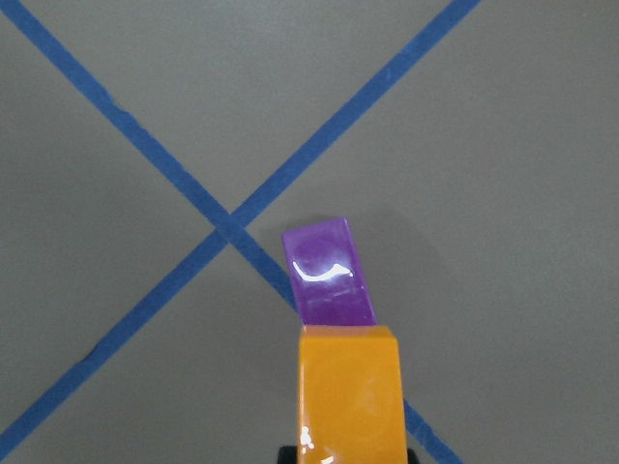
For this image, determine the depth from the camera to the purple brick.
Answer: 0.197 m
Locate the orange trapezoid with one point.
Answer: <350, 391>
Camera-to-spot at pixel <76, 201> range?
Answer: 0.227 m
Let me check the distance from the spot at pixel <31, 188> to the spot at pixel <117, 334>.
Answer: 0.087 m
